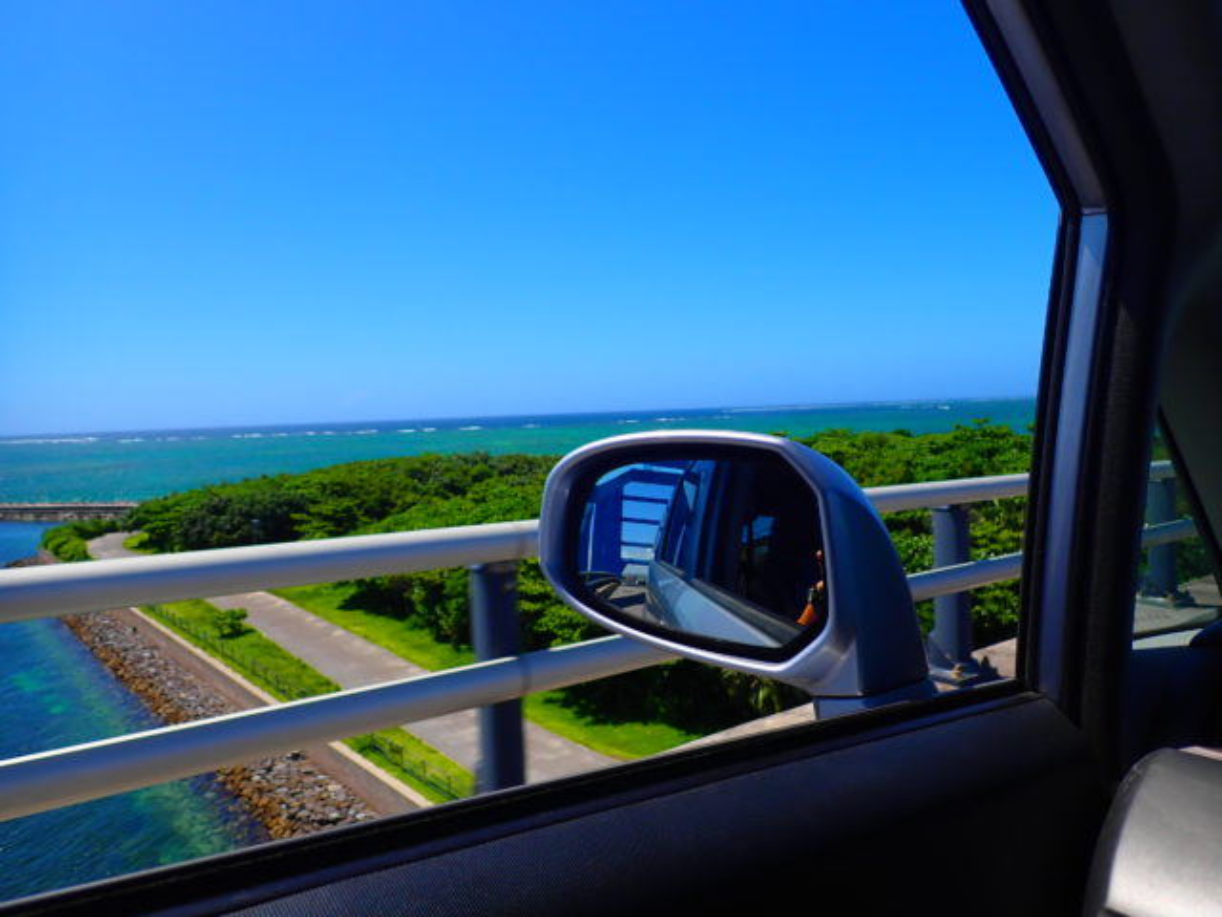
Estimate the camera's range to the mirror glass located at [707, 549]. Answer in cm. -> 102.5 cm.
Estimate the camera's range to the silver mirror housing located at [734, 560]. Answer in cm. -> 100.5 cm.
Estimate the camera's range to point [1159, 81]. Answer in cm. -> 97.4 cm.
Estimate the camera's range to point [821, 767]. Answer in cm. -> 97.6 cm.
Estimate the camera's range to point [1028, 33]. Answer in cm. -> 99.6 cm.
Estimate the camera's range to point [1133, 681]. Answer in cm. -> 104.1 cm.
